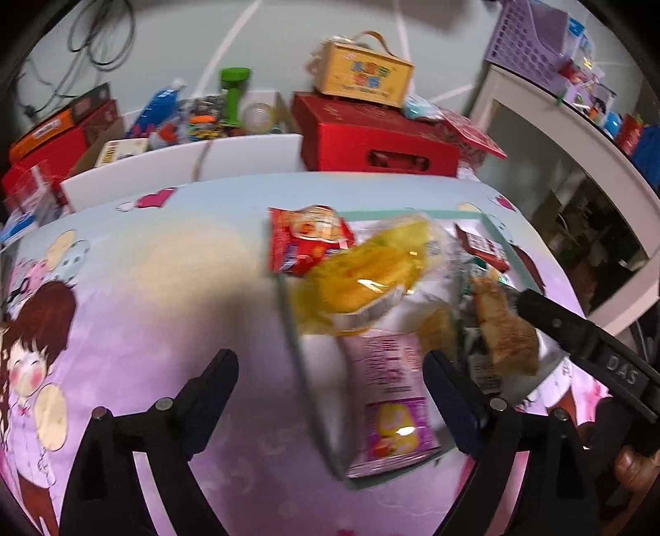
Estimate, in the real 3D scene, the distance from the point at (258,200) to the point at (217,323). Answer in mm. It comes to 160 mm.
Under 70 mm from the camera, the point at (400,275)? no
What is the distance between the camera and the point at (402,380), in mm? It's roughly 150 mm from the lens.
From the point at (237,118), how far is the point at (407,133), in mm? roughly 386 mm
